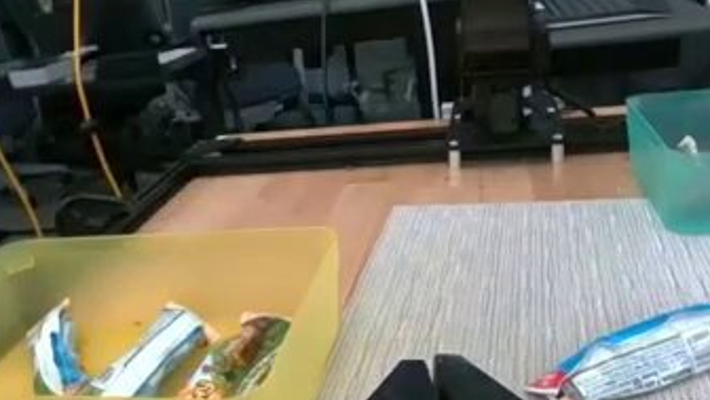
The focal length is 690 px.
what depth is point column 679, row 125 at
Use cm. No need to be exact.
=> about 65 centimetres
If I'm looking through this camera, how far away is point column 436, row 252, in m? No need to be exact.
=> about 0.55 metres
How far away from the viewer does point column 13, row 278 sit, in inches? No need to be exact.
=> about 19 inches
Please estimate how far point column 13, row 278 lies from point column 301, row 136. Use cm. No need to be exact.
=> about 45 centimetres
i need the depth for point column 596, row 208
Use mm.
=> about 596 millimetres
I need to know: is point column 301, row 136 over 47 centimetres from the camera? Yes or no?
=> yes
